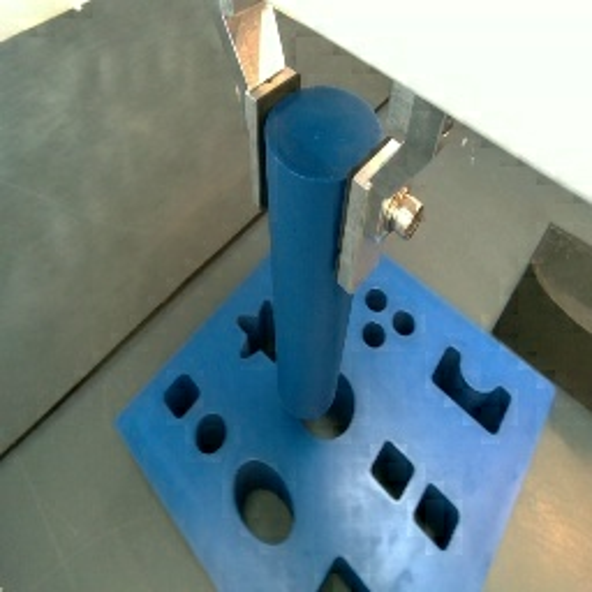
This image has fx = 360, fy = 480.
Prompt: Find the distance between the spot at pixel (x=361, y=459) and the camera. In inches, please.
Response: about 9.3 inches

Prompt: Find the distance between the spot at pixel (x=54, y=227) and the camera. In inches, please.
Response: about 12.0 inches

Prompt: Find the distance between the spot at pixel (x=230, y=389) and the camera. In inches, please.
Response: about 10.3 inches

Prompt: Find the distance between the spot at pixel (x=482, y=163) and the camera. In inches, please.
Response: about 17.8 inches

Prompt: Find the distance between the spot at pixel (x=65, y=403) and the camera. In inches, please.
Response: about 12.3 inches

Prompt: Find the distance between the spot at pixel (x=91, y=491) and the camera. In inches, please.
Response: about 10.9 inches

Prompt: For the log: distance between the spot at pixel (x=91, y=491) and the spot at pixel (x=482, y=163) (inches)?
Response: about 19.5 inches

